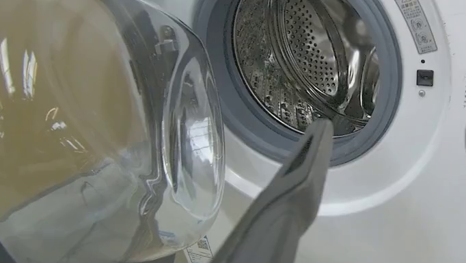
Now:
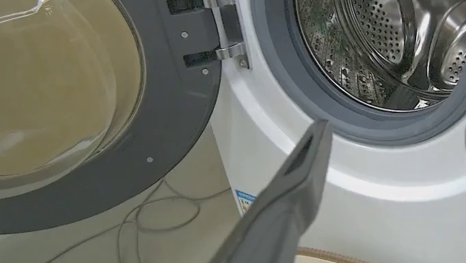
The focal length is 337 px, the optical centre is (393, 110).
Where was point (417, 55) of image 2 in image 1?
[351, 87]
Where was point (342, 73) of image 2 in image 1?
[281, 107]
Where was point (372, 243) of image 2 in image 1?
[315, 259]
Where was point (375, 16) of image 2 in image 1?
[310, 54]
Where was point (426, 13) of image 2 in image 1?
[355, 50]
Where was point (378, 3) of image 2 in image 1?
[312, 43]
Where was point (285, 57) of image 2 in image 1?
[226, 94]
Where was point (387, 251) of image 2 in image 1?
out of view
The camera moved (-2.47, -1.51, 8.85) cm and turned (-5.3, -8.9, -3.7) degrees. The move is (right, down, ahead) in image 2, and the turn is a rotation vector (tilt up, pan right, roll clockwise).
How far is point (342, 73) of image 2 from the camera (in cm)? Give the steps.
Same point in image 1: (281, 107)
Lens distortion: small
Corrected for the turn = (281, 107) rotated by (5.3, 8.9, 3.7) degrees = (338, 71)
Shift in x = 338 - 342 = -4 px, too small to triangulate
Estimated depth ~ 74.9 cm
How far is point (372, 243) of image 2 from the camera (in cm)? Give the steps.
Same point in image 1: (315, 259)
Lens distortion: small
Corrected for the turn = (315, 259) rotated by (5.3, 8.9, 3.7) degrees = (363, 217)
Shift in y = 217 - 243 = -26 px
Pixels from centre = 217 - 110 = 107 px
Depth = (focal length * move down - pixels from centre * move ahead) / shift = (337 * (-1.51) - 107 * 8.85) / (-26) = (-508.87 - 946.95) / (-26) = -1455.82 / (-26) = 56.0 cm
